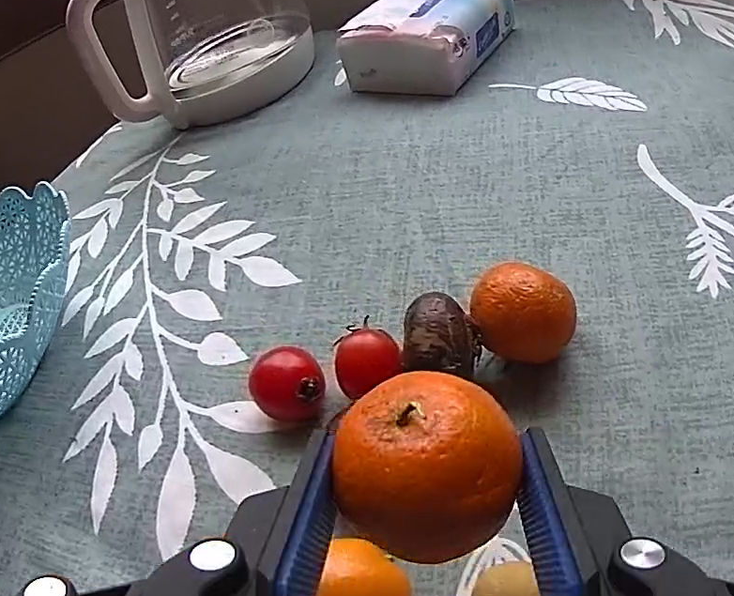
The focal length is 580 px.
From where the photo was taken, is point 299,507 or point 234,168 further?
point 234,168

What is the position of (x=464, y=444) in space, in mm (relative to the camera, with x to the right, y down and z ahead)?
(18, 27, 103)

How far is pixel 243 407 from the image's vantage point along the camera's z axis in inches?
9.35

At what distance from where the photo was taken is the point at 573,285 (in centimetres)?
23.1

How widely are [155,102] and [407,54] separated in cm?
22.2

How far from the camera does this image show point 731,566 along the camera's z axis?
13.4cm

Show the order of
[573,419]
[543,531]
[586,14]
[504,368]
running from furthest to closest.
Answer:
1. [586,14]
2. [504,368]
3. [573,419]
4. [543,531]

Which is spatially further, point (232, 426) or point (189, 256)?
point (189, 256)

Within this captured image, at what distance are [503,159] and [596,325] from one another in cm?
12.4

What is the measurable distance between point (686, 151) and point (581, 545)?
0.261 metres

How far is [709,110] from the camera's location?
0.945 feet

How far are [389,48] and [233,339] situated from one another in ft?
0.774

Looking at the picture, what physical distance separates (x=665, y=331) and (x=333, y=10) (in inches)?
21.69

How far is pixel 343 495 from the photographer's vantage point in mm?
108

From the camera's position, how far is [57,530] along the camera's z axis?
0.213 metres

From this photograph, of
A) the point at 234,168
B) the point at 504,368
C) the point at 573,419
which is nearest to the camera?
the point at 573,419

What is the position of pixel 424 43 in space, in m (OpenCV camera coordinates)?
(0.036, -0.171, 0.362)

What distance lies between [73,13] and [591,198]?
1.294 feet

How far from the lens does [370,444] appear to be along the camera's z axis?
10.6 centimetres

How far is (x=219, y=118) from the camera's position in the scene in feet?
1.532

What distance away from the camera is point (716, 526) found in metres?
0.145

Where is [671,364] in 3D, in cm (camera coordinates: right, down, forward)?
(11.2, 2.5, 19.1)

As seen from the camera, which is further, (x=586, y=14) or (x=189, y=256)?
(x=586, y=14)
